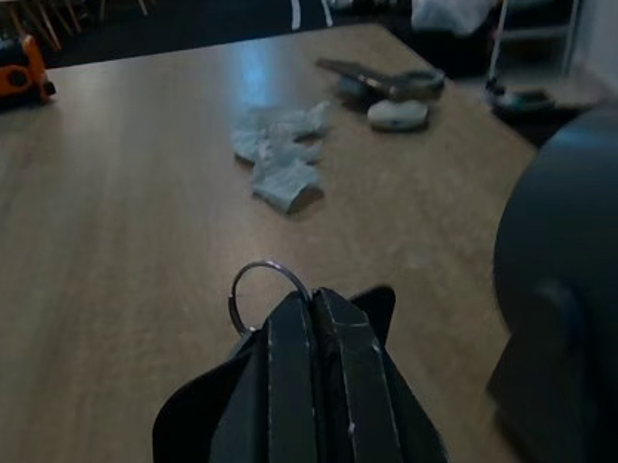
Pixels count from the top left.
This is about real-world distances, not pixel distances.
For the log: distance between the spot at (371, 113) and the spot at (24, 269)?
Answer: ~37.3 cm
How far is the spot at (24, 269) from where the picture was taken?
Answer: Depth: 46.3 cm.
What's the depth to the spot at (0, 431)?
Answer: Depth: 33.1 cm.
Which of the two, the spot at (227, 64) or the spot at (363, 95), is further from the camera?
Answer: The spot at (227, 64) is the more distant one.
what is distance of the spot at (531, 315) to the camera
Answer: Close to 26.0 cm.
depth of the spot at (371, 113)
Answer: 63.6 cm or so.
